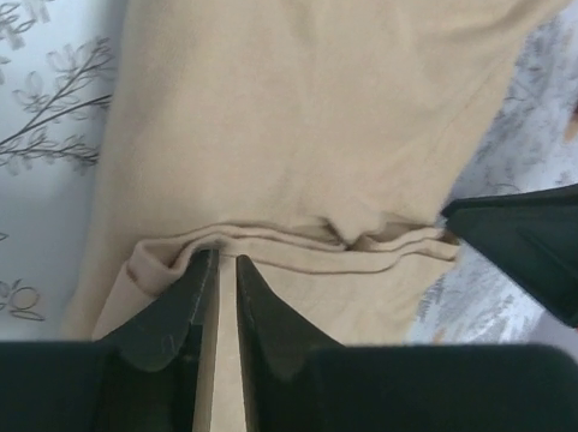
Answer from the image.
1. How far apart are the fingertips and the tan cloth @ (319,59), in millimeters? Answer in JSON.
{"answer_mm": 77}
